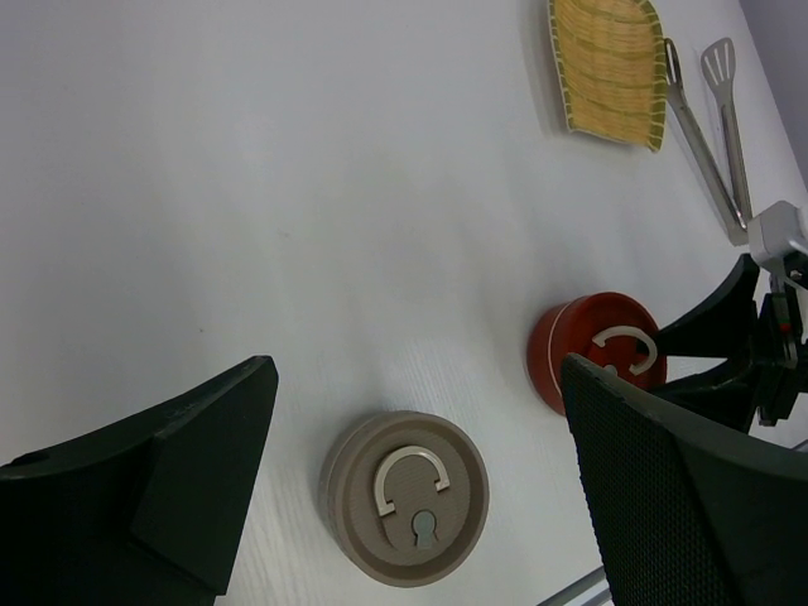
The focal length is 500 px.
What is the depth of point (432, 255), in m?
0.448
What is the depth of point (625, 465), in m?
0.101
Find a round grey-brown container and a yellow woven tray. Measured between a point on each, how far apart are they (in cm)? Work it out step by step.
Round grey-brown container: at (399, 467), depth ≈ 33.8 cm
Yellow woven tray: at (607, 41), depth ≈ 58.4 cm
Gap in the image plane ≈ 49.1 cm
Depth gap = 58.4 - 33.8 = 24.6 cm
Distance = sqrt(gap in the image plane^2 + depth gap^2) = sqrt(49.1^2 + 24.6^2) = 54.9 cm
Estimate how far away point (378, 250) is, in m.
0.429
